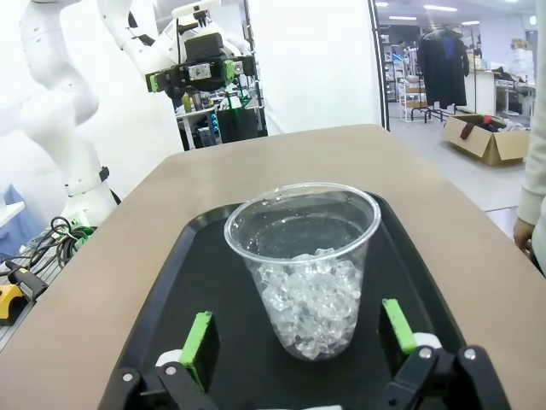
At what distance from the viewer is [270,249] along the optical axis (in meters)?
0.211

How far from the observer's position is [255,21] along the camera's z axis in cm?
200.3

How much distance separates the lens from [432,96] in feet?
12.373

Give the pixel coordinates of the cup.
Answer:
(303,257)

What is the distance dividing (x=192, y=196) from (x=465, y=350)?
48.9cm

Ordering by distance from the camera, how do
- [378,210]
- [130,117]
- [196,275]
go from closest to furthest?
1. [378,210]
2. [196,275]
3. [130,117]

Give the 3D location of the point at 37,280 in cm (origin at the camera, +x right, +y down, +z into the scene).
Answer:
(-48.6, 13.6, 48.7)

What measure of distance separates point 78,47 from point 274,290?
6.041 feet

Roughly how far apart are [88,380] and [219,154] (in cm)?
59.8

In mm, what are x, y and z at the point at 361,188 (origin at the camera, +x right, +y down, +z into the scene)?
(131, -39, 440)

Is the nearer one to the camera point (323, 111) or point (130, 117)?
point (130, 117)

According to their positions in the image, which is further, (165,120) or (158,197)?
(165,120)

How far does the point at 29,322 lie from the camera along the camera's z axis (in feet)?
0.898

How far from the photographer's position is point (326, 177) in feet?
1.621

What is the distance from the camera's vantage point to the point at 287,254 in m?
0.216

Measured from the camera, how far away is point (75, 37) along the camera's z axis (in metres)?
1.252

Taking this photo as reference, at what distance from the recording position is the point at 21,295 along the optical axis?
47.2cm

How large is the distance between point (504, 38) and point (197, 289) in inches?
259.59
